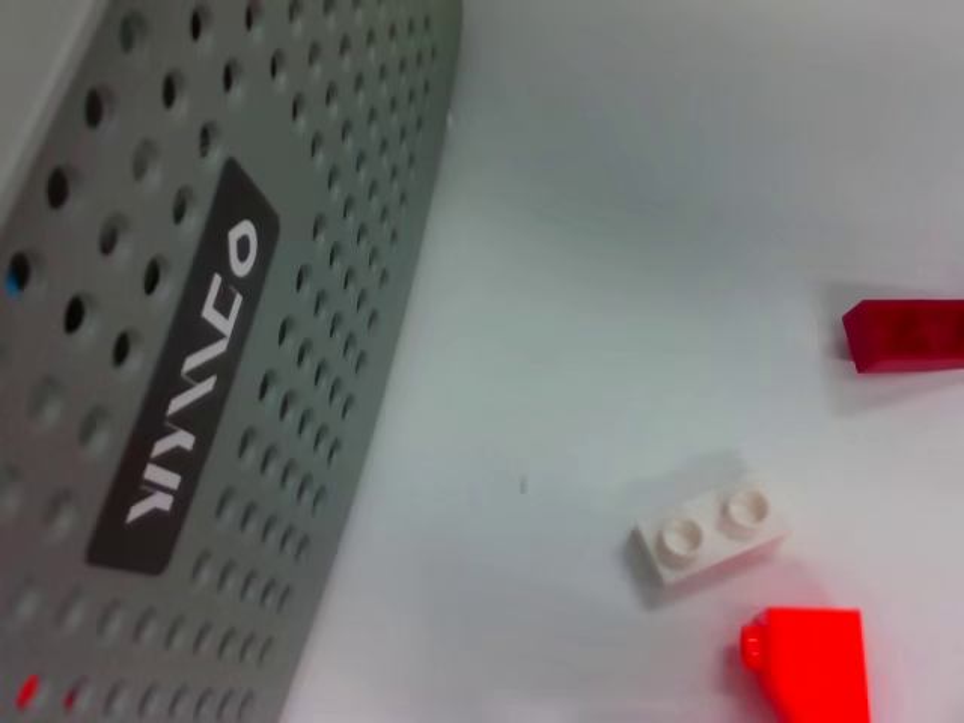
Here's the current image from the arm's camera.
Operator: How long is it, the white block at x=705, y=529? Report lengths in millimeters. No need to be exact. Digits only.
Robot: 30
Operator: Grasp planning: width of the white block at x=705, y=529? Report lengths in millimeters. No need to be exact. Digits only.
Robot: 15
